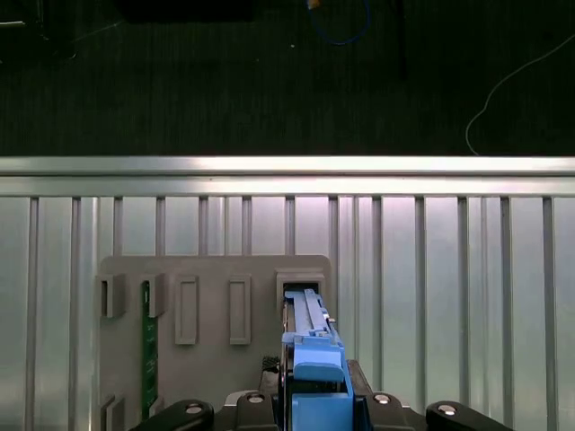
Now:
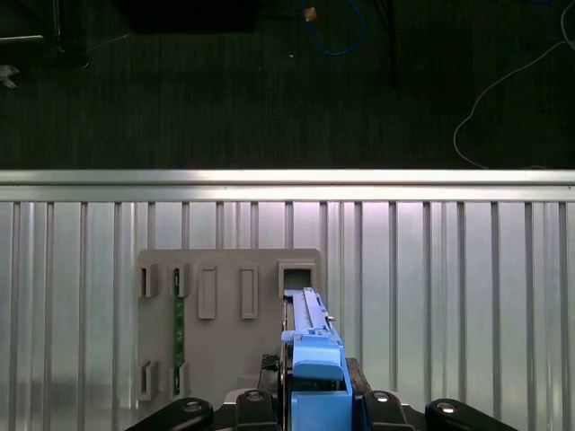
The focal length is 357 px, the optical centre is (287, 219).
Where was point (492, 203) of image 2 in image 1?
[544, 198]
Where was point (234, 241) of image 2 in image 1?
[221, 247]
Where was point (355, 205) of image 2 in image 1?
[373, 200]
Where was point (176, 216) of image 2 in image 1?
[149, 215]
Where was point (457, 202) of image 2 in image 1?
[501, 197]
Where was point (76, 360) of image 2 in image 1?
[22, 396]
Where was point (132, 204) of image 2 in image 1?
[94, 199]
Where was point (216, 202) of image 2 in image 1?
[199, 197]
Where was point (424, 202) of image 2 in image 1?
[459, 197]
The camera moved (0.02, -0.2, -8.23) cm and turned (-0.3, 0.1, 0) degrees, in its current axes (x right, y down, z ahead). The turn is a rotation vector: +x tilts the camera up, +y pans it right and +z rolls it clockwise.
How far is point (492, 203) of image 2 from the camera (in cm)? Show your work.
Match in image 1: (544, 198)
Lens distortion: small
Without the rotation = (544, 198) rotated by (0.3, -0.1, 0) degrees = (543, 196)
Disparity in x = 543 - 492 = 51 px
Pixels from centre = 543 - 287 = 256 px
Depth = (focal length · move right - pixels from centre · move ahead) / disparity = (357 · 0.02 - 256 · (-8.23)) / 51 = (7.14 - (-2106.88)) / 51 = 2114.02 / 51 = 41.5 cm
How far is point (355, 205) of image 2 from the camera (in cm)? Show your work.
Match in image 1: (373, 200)
Lens distortion: small
Without the rotation = (373, 200) rotated by (0.3, -0.1, 0) degrees = (372, 198)
Disparity in x = 372 - 355 = 17 px
Pixels from centre = 372 - 287 = 85 px
Depth = (focal length · move right - pixels from centre · move ahead) / disparity = (357 · 0.02 - 85 · (-8.23)) / 17 = (7.14 - (-699.55)) / 17 = 706.69 / 17 = 41.6 cm
